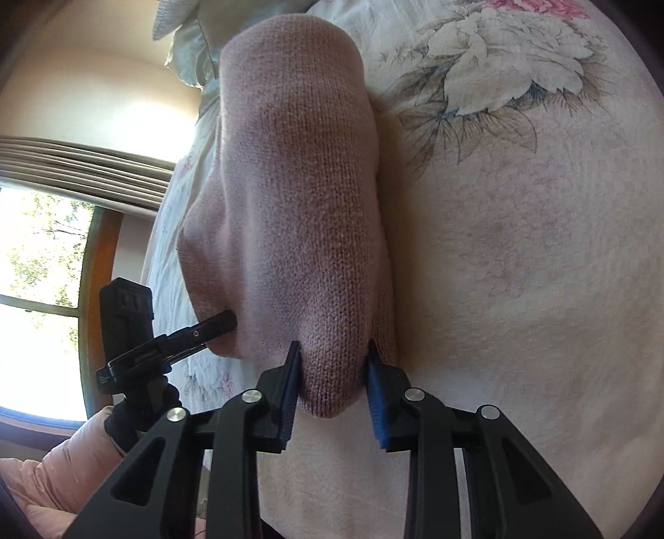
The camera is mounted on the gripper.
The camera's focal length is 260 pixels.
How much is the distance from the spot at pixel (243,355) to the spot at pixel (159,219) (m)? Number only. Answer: 0.728
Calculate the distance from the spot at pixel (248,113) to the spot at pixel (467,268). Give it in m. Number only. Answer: 0.131
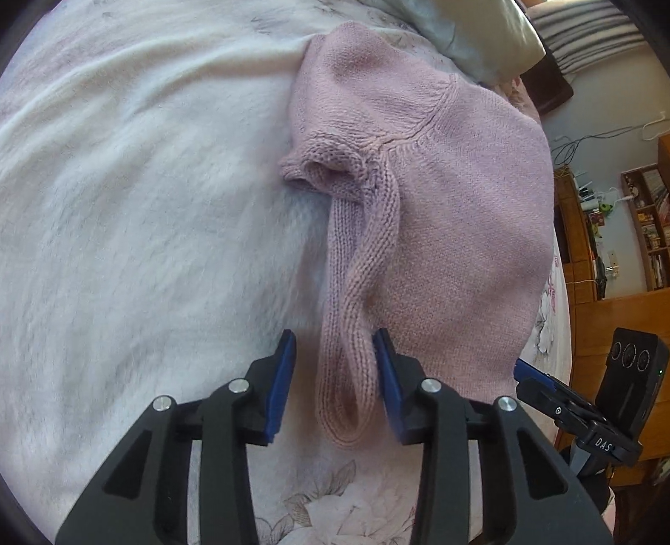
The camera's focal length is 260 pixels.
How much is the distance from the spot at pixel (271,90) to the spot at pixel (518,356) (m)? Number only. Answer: 0.258
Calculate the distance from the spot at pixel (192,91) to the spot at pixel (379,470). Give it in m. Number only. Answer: 0.255
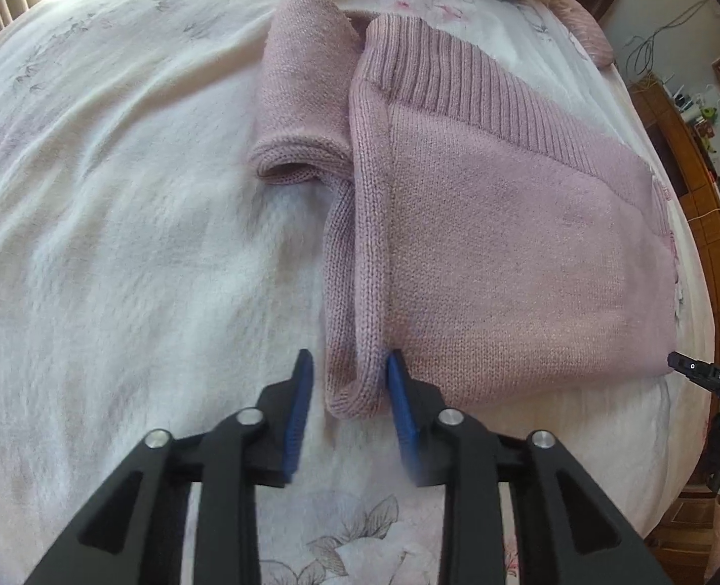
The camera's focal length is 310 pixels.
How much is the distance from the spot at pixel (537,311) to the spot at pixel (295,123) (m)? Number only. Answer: 0.153
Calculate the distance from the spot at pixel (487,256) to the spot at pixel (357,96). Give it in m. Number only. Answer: 0.108
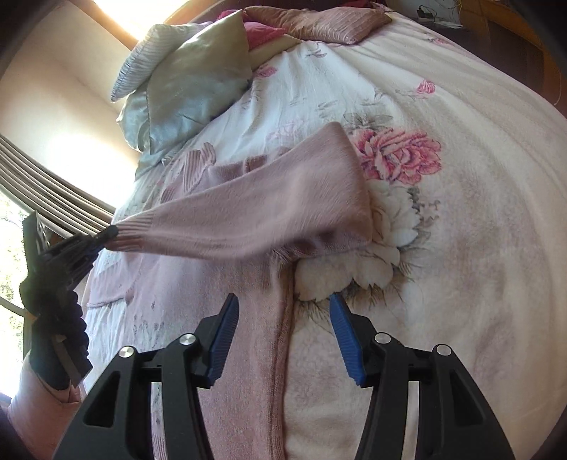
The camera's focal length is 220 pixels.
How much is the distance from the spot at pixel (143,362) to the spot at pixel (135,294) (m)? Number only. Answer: 0.449
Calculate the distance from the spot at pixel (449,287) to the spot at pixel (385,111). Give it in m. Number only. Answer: 0.254
